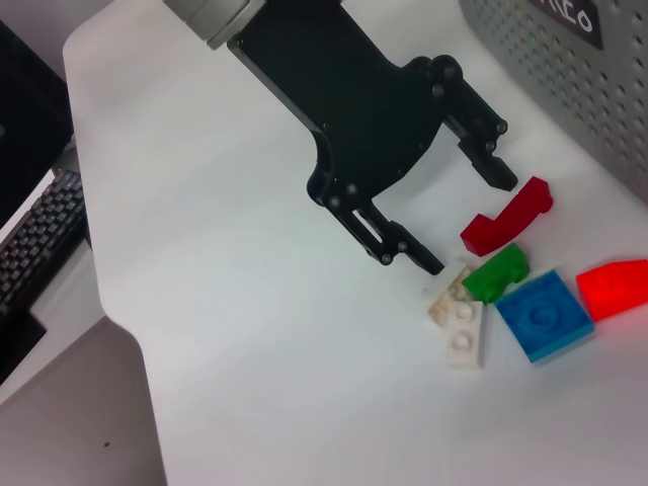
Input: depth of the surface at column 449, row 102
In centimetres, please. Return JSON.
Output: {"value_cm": 27.4}
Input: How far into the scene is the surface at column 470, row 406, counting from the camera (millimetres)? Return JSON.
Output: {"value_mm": 282}
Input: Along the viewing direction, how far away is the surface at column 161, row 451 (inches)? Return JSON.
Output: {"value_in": 13.6}
